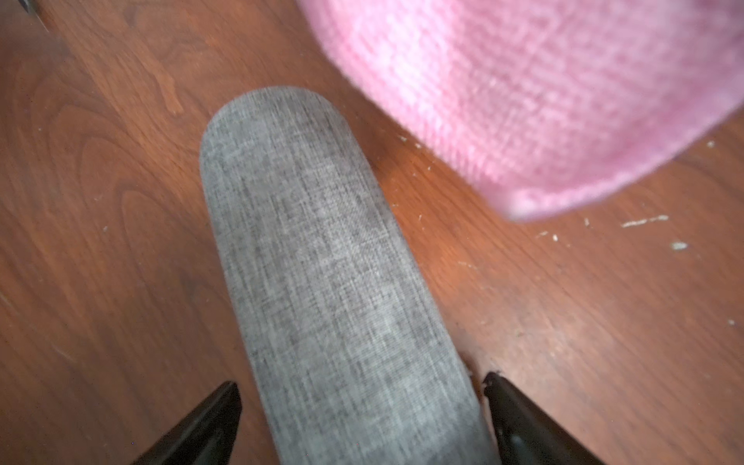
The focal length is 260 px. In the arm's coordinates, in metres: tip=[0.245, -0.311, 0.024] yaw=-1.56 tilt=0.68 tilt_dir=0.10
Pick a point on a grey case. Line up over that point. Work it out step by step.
Grey case: pixel (321, 261)
Spot straight below the gripper: (367, 384)
Gap right in the picture: about -0.013 m
Gap up in the picture: about 0.039 m
Picture right, in the arm's axes = (cos(yaw), sin(yaw)) = (cos(-1.56), sin(-1.56)) = (0.011, -1.000)
Picture up, in the arm's axes = (-sin(yaw), cos(yaw)) = (1.000, 0.011)
Move = gap right * picture right + gap up * picture up = -0.013 * (0.011, -1.000) + 0.039 * (1.000, 0.011) = (0.039, 0.013) m
Target = tip + move = (0.245, -0.311) + (0.039, 0.013) = (0.284, -0.298) m
Distance to move = sqrt(0.039^2 + 0.013^2) = 0.041 m
Lined up before moving (within 0.02 m)? 0.041 >= 0.02, so no
